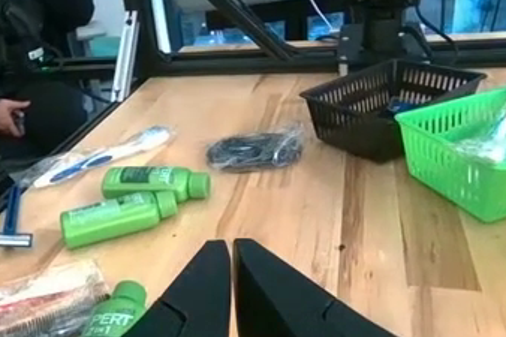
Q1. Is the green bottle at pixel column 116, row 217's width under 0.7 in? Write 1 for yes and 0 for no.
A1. 0

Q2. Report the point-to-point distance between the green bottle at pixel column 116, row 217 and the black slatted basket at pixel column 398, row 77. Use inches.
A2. 15.4

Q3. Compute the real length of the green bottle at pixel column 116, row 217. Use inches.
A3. 3.9

